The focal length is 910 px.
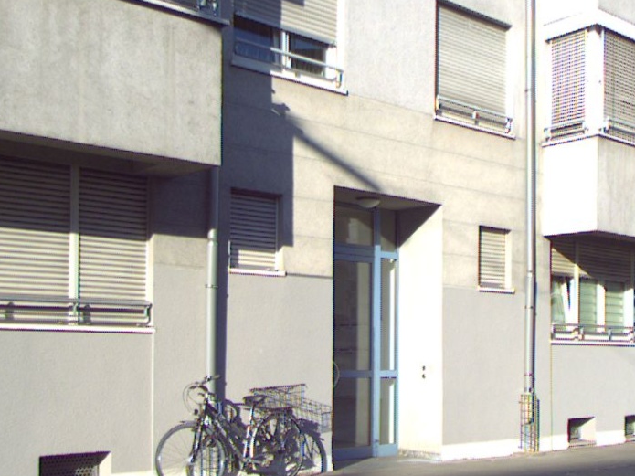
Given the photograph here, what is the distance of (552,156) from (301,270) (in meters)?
4.82

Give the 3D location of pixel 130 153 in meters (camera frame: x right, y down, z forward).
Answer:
(-1.67, -0.71, 8.19)

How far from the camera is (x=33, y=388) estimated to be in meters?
7.92

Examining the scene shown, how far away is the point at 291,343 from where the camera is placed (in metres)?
9.83

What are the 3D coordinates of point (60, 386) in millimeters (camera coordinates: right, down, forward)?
(-2328, 1291, 8104)

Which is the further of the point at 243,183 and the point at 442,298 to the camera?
the point at 442,298

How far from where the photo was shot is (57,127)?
740 cm

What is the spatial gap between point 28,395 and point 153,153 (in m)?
2.34

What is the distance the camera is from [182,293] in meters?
9.01

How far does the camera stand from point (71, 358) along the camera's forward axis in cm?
822

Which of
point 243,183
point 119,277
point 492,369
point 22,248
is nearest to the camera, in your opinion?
point 22,248

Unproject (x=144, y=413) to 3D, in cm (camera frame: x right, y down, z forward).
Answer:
(-167, 163, 864)

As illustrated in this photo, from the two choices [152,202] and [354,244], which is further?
[354,244]

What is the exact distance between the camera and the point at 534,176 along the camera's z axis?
12.9m

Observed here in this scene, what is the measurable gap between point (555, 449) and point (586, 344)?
6.29 feet

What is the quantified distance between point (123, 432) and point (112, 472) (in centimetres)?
38

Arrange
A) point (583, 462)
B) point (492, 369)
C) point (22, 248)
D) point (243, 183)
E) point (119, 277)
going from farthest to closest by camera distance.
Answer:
point (492, 369) > point (583, 462) > point (243, 183) > point (119, 277) > point (22, 248)

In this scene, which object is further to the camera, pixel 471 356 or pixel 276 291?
pixel 471 356

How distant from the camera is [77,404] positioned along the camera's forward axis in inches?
323

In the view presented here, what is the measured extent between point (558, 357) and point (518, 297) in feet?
4.10

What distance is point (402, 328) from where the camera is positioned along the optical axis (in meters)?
12.0

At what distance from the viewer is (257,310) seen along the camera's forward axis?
9.59 metres

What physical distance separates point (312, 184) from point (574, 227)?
14.3 feet
